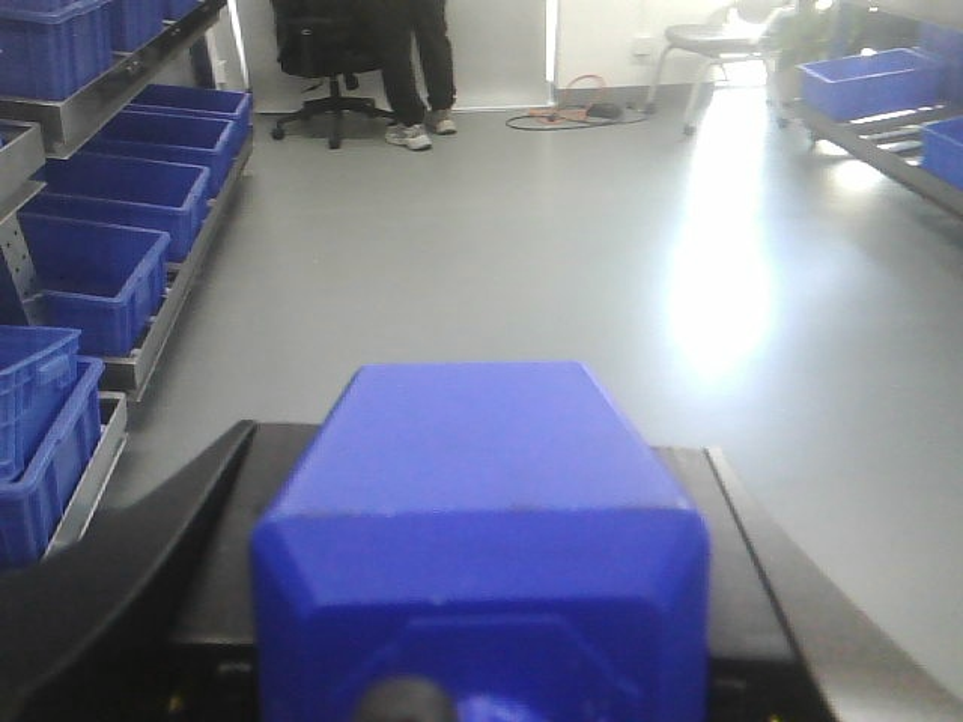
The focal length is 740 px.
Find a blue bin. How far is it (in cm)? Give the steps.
Position in the image: (476, 533)
Edge pixels: (252, 542), (707, 542)
Apparent span = 707 − 252 = 455 px
Physical span ≈ 4.3 cm
Depth = focal length × physical span / apparent span = 740 × 4.3 / 455 = 7.0 cm
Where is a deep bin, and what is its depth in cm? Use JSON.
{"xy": [101, 274], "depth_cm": 177.1}
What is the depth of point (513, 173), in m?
3.135
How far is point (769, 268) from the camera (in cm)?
234.7
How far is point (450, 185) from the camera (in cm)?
302.3
